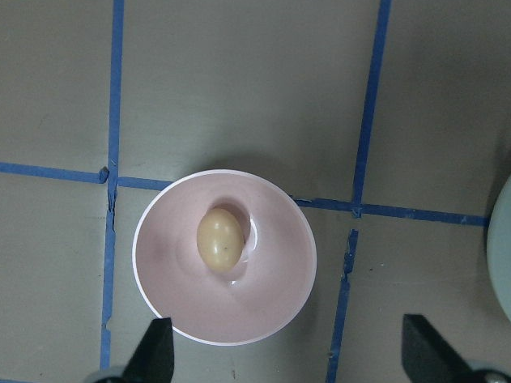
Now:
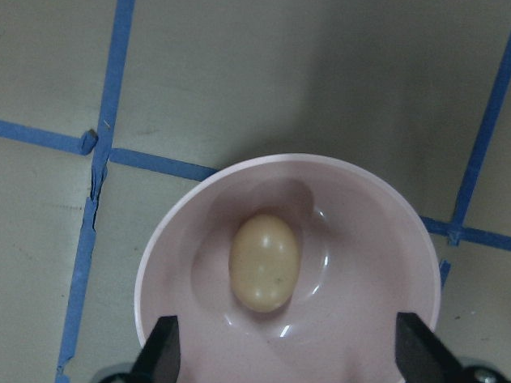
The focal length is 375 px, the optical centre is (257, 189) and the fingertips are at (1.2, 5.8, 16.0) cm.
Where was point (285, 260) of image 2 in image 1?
[229, 235]
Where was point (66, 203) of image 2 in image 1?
[95, 215]
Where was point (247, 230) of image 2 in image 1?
[205, 219]
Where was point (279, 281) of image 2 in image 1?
[226, 249]
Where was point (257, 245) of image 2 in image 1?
[211, 228]
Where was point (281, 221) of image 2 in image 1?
[226, 212]
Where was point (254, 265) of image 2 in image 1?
[210, 241]
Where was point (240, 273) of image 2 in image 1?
[202, 247]
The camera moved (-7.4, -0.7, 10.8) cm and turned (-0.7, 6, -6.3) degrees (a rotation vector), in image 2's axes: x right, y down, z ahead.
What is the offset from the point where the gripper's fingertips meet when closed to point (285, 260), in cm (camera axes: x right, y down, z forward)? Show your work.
In image 1: (229, 235)
Lens distortion: small
Without the rotation = (229, 235) rotated by (0.7, -6, 6.3) degrees = (184, 225)
Disparity in x = 184 - 285 = -101 px
Pixels from centre = 184 - 257 = -73 px
Depth = (focal length * move right - pixels from centre * move ahead) / disparity = (375 * (-7.4) - (-73) * 10.8) / (-101) = (-2775 - (-788.4)) / (-101) = -1986.6 / (-101) = 19.7 cm
Right of the camera = (x - centre x) * depth / focal length = (285 - 257) * 19.7 / 375 = 1.5 cm
Down from the camera = (y - centre y) * depth / focal length = (260 - 189) * 19.7 / 375 = 3.7 cm
Offset = (right, down, depth) - fingertips = (1.5, 3.7, 19.7) - (1.2, 5.8, 16.0) = (0.3, -2.1, 3.7) cm
If I closed now, would that point be between the fingertips? no
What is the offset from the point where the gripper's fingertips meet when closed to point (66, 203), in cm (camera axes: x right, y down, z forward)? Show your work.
In image 1: (95, 215)
Lens distortion: small
Without the rotation = (95, 215) rotated by (0.7, -6, 6.3) degrees = (44, 191)
Disparity in x = 44 - 66 = -22 px
Pixels from centre = 44 - 257 = -213 px
Depth = (focal length * move right - pixels from centre * move ahead) / disparity = (375 * (-7.4) - (-213) * 10.8) / (-22) = (-2775 - (-2300.4)) / (-22) = -474.6 / (-22) = 21.6 cm
Right of the camera = (x - centre x) * depth / focal length = (66 - 257) * 21.6 / 375 = -11.0 cm
Down from the camera = (y - centre y) * depth / focal length = (203 - 189) * 21.6 / 375 = 0.8 cm
Offset = (right, down, depth) - fingertips = (-11.0, 0.8, 21.6) - (1.2, 5.8, 16.0) = (-12.2, -5.0, 5.6) cm
If I closed now, would that point be between the fingertips? no
